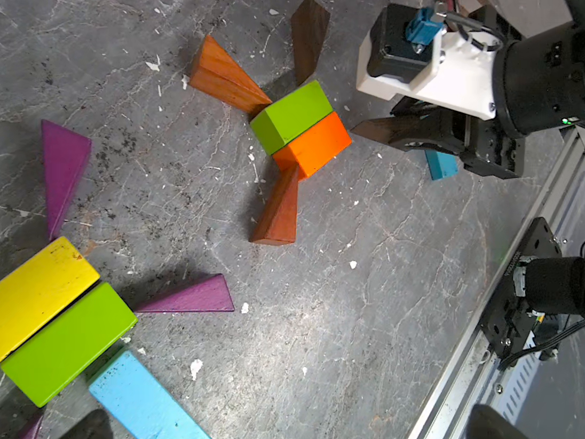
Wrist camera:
- distance from camera to the yellow brick at pixel (25, 298): 180 millimeters
- range offset the orange-brown wedge at pixel (227, 73) behind the spot at pixel (40, 344): 78 millimeters
- the spot at pixel (230, 53) camera distance: 296 millimeters
- viewer distance to the spot at pixel (309, 307): 298 millimeters
- the spot at pixel (570, 171) camera range: 580 millimeters
- depth reading for the spot at pixel (104, 6): 250 millimeters
- closer: the spot at pixel (231, 41) or the spot at pixel (460, 197): the spot at pixel (231, 41)
- spatial distance the orange-brown wedge at pixel (227, 73) to the spot at pixel (231, 41): 56 millimeters
